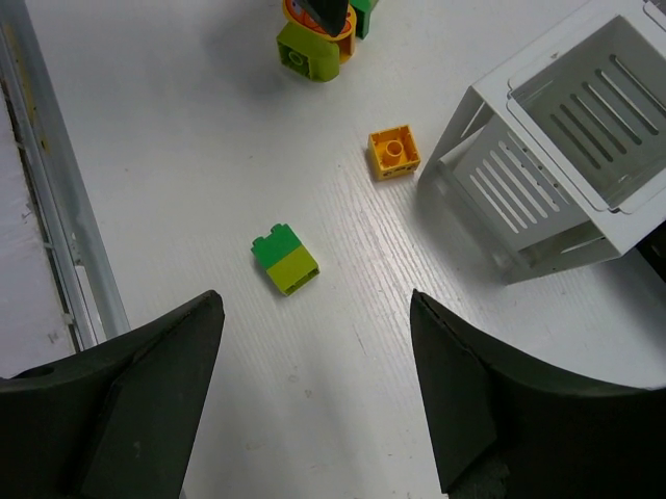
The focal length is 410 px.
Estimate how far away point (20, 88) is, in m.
0.351
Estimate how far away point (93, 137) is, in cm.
33.8
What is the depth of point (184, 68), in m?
0.350
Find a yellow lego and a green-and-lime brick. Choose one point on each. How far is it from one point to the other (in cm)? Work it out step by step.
Yellow lego: at (391, 148), depth ~ 31.8 cm
Green-and-lime brick: at (289, 265), depth ~ 28.4 cm
Gap across the image ~ 11.8 cm
Depth gap = 31.8 - 28.4 = 3.4 cm
Total distance = sqrt(gap across the image**2 + depth gap**2) = sqrt(11.8**2 + 3.4**2) = 12.3 cm
